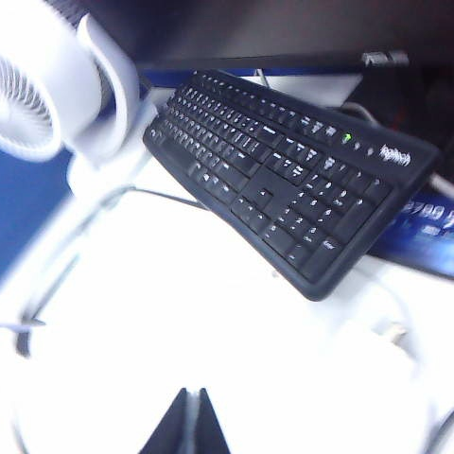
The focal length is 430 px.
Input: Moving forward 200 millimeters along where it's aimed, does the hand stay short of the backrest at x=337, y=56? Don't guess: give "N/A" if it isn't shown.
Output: N/A
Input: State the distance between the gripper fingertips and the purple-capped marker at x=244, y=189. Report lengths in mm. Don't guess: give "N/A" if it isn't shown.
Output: N/A
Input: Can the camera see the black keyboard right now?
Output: yes
